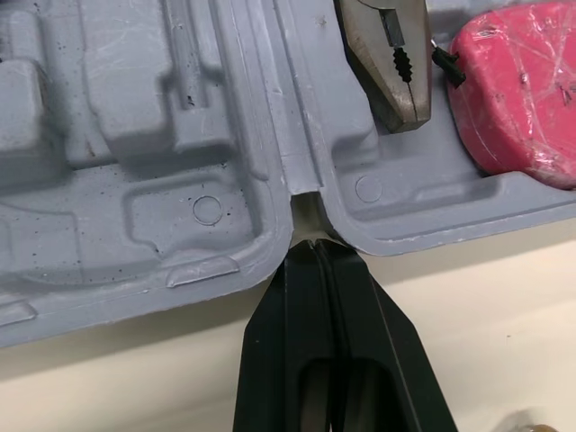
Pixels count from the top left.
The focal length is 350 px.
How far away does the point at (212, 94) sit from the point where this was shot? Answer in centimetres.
8.9 cm.
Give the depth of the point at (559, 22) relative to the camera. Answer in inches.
4.0 in.
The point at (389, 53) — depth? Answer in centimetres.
9.5 cm.
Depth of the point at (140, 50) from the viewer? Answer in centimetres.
8.5 cm.
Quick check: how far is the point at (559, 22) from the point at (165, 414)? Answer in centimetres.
15.5 cm.
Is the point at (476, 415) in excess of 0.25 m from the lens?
No.
